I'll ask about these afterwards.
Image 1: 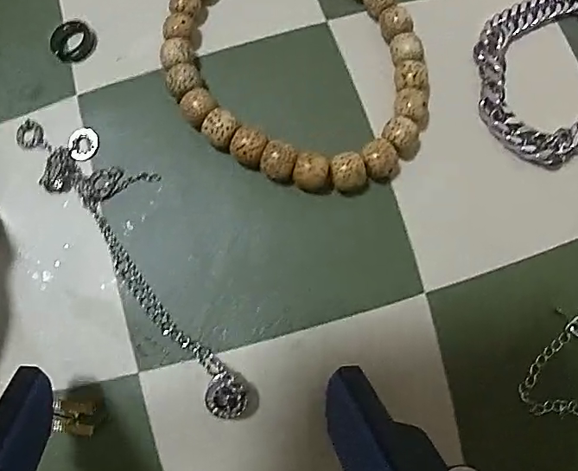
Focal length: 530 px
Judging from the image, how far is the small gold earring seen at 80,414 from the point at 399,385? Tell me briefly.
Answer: That's roughly 8.2cm.
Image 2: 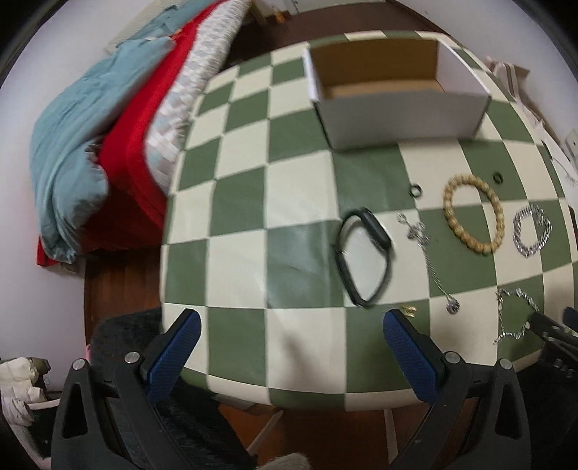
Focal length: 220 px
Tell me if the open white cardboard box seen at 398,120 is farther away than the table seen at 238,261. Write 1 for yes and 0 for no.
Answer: 0
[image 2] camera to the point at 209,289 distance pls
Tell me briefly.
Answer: Maybe 23.3cm.
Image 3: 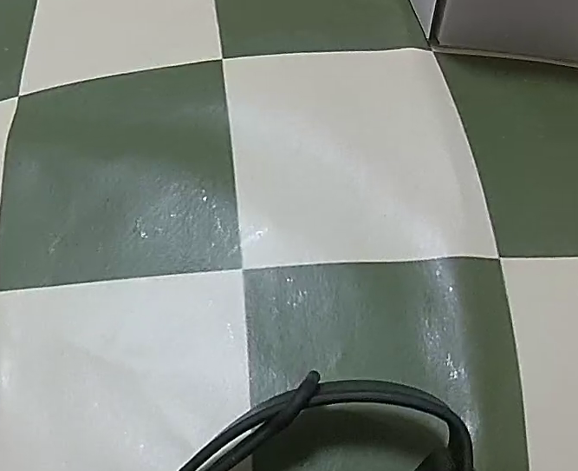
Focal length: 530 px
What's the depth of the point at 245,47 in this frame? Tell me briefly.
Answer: It's 18.1cm away.
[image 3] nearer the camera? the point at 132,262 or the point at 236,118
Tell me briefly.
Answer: The point at 132,262, it seems.
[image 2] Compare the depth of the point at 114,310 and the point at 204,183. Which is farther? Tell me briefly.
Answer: Looks like the point at 114,310.
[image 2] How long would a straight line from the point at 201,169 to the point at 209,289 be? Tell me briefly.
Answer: Approximately 16.8cm.
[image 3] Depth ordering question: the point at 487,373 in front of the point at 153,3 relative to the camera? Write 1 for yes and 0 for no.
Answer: 1
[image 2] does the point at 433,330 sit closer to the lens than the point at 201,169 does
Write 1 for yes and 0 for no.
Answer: 1
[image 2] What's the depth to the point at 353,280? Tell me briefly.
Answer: About 18.4cm from the camera.
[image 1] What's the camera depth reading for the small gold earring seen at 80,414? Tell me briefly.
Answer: Maybe 12.4cm.
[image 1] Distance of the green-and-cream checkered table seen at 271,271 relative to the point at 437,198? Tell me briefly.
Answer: Roughly 4.8cm.
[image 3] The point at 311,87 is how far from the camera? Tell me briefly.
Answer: 17.2cm from the camera.
